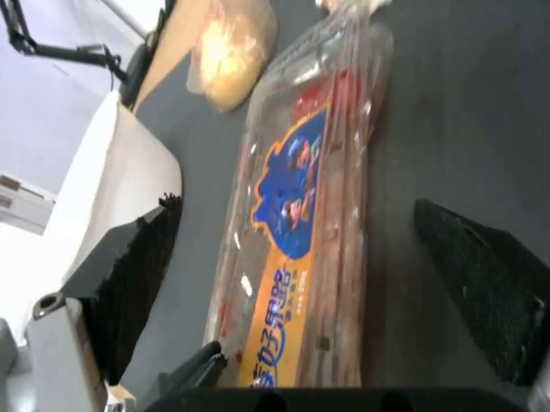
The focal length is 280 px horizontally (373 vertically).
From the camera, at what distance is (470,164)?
124 mm

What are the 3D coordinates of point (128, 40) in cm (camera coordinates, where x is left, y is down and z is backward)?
(46.5, -39.1, -86.8)

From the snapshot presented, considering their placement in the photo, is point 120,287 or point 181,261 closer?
point 120,287

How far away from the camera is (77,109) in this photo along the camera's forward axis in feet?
3.418

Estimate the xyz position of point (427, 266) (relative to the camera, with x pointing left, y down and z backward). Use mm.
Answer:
(-68, 20, -124)

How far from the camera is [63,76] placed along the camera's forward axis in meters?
0.987

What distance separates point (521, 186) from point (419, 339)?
61 mm

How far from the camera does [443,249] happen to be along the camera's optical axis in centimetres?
10.3

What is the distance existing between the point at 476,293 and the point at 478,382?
34mm

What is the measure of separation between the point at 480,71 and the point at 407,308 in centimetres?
9.2

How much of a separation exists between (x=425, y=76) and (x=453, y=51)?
0.015 m

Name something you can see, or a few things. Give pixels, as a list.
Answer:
- labelled lid (298, 229)

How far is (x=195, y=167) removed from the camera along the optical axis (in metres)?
0.307

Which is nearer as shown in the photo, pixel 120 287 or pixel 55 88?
pixel 120 287

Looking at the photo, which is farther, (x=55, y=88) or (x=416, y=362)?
(x=55, y=88)

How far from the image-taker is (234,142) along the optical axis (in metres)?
0.265

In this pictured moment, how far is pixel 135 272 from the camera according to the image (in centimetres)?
8.5

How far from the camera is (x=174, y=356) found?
0.768 ft
